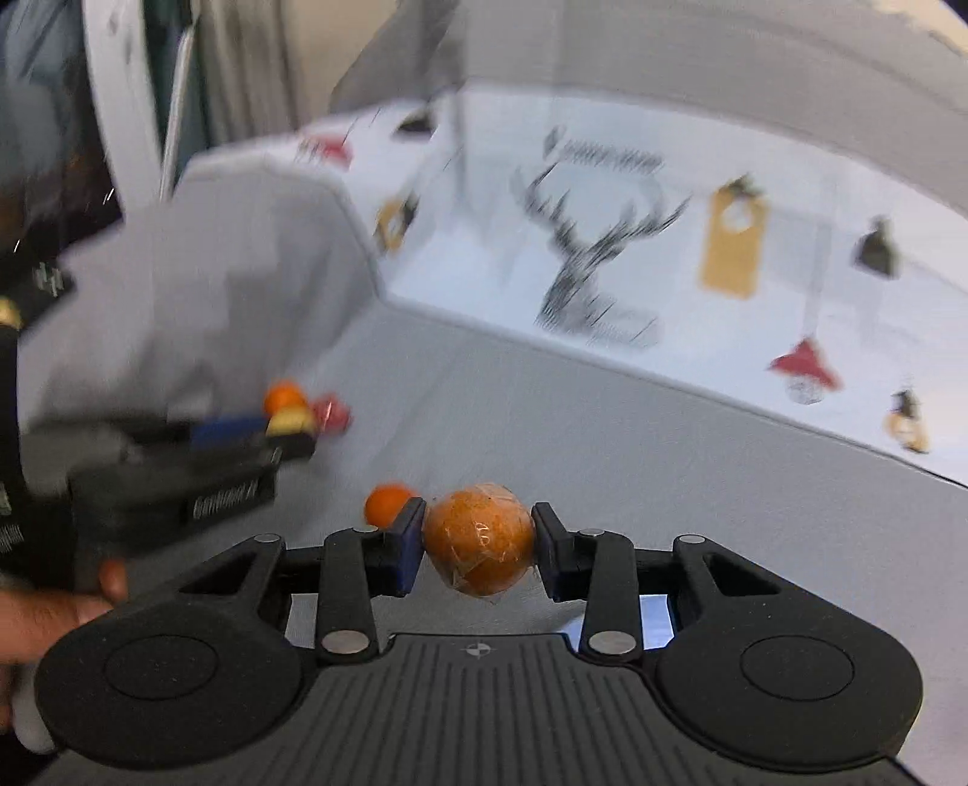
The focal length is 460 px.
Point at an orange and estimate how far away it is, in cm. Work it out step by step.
Position in the image: (388, 497)
Edge pixels: (367, 522), (403, 484)
Apparent size = √((403 - 367)² + (522 - 484)²) = 52 px
Real size ≈ 3.3 cm
Distance = focal length × real size / apparent size = 460 × 3.3 / 52 = 29.2 cm
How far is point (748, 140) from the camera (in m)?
0.350
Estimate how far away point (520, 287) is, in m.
0.463
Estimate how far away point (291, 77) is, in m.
0.710
